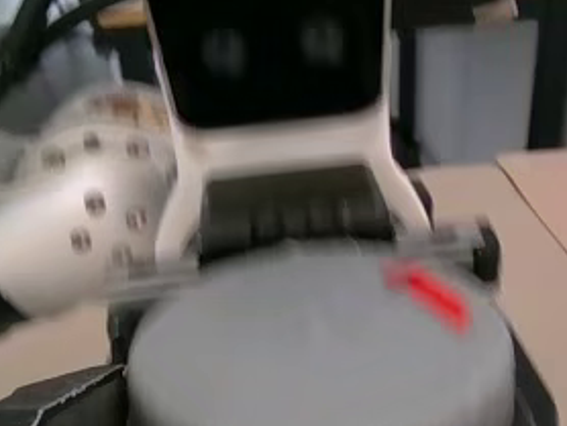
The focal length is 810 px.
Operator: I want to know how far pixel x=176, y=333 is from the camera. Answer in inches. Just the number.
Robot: 4.0
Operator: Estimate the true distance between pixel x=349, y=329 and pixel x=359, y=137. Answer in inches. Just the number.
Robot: 2.8
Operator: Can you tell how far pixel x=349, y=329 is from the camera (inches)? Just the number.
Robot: 3.9
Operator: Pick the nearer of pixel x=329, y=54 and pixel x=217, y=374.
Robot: pixel x=217, y=374
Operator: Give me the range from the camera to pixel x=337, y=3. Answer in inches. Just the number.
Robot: 5.5
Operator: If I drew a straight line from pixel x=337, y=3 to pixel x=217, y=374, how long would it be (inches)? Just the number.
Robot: 2.9
